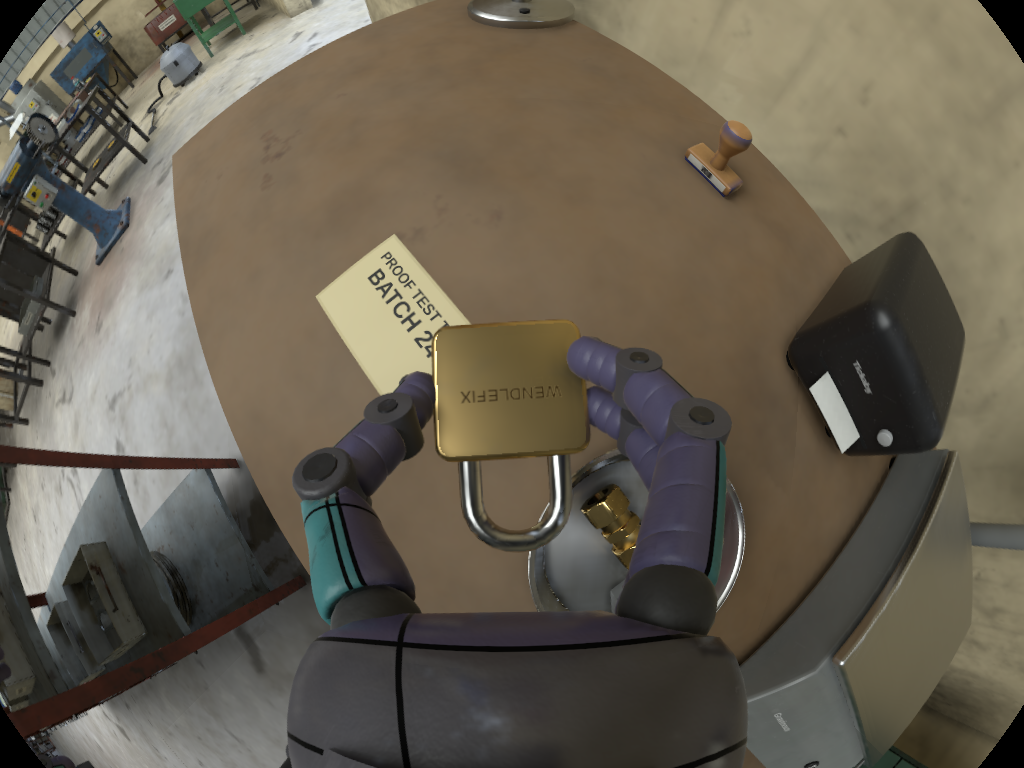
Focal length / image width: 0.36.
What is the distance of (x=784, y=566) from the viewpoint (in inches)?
9.08

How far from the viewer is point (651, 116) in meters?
0.310

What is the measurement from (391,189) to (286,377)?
190 mm

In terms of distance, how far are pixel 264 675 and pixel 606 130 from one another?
6.117 ft

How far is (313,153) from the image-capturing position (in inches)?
11.83

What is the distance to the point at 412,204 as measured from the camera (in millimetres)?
285

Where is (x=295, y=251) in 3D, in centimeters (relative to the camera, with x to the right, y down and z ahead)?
(-19.9, -12.2, 27.8)

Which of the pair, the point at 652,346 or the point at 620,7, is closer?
the point at 652,346

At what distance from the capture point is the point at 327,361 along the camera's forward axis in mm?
260

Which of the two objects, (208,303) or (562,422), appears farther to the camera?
(208,303)

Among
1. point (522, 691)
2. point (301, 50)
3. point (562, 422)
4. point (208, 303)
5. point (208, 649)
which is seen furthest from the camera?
point (301, 50)

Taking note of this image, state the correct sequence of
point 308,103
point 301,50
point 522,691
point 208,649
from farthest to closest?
1. point 301,50
2. point 208,649
3. point 308,103
4. point 522,691

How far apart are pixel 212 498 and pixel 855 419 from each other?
1393 millimetres

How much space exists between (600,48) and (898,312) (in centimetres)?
47.7

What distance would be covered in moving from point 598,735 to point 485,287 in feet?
0.895

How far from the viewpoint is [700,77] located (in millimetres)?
336

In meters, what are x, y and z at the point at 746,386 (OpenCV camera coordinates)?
(0.194, 0.002, 0.258)

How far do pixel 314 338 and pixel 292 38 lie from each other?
10.919 ft

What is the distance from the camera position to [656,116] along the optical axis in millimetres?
310

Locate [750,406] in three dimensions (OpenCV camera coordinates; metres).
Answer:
(0.196, 0.019, 0.255)

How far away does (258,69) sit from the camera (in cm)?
145.8

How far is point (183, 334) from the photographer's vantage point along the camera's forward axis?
43.38 inches
